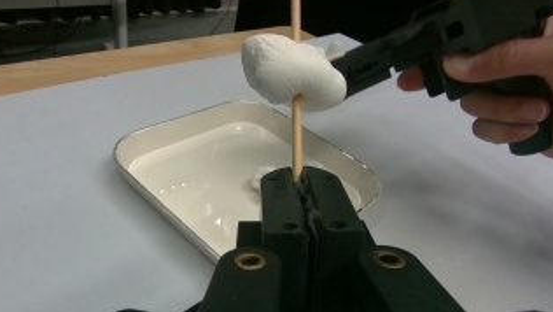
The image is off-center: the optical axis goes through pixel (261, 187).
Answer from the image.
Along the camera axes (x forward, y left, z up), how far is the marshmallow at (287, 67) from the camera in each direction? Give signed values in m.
(0.086, -0.006, 0.027)
